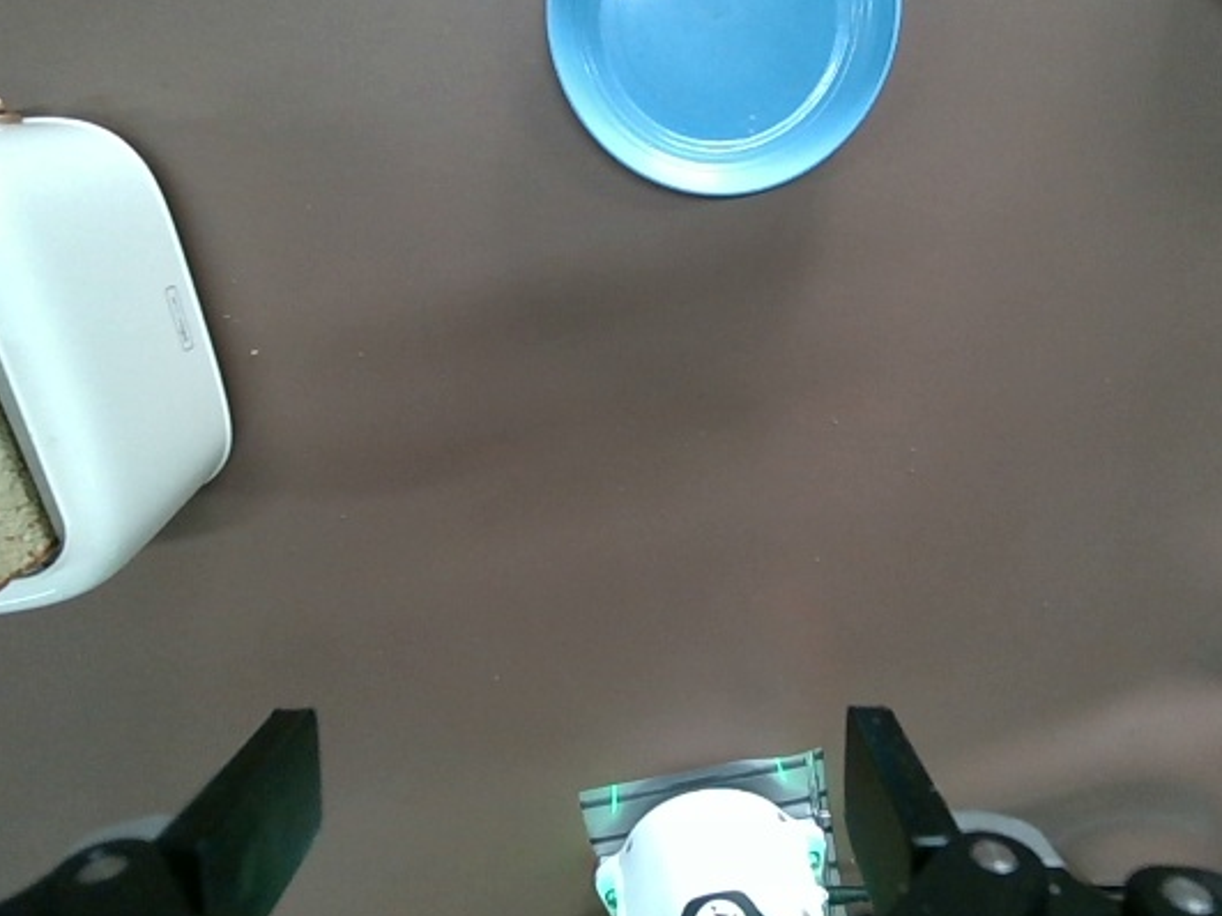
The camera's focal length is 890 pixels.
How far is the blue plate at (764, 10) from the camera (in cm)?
49.6
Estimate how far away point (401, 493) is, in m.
0.60
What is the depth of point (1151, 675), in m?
0.70
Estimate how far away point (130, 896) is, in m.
0.10
